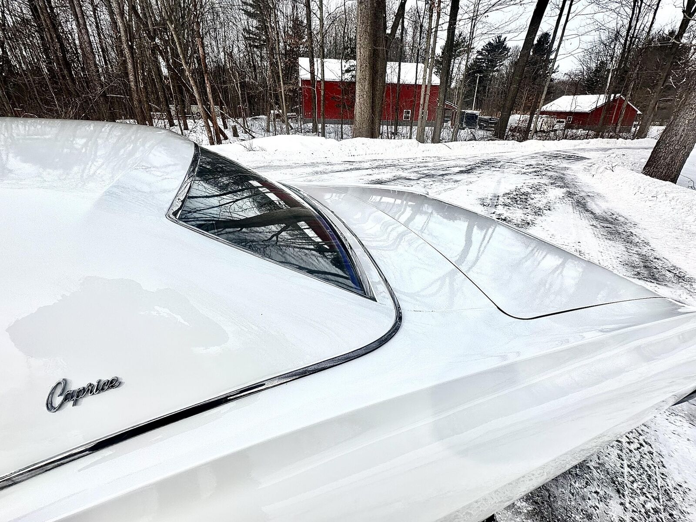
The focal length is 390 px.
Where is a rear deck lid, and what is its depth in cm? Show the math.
Location: (500, 255)
Edges: (305, 189), (653, 297)
Apparent size = sqrt((653 - 305)^2 + (297 - 189)^2) = 364 px
True size ≈ 134.2 cm
Distance = focal length * true size / apparent size = 390 * 134.2 / 364 = 143.8 cm
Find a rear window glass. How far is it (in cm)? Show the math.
Location: (265, 221)
Edges: (193, 179), (364, 292)
Apparent size = sqrt((364 - 193)^2 + (292 - 179)^2) = 205 px
True size ≈ 67.8 cm
Distance = focal length * true size / apparent size = 390 * 67.8 / 205 = 129.0 cm
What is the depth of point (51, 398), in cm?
94.7
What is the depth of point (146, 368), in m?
0.985
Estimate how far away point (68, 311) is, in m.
0.986
